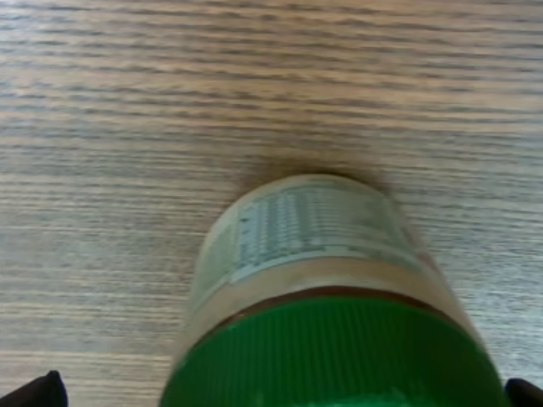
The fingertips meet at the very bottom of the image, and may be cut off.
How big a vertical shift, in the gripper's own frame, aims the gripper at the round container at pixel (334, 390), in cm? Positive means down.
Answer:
-2.2
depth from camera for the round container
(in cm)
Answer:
6.7
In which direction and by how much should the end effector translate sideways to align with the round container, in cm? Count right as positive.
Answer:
0.8
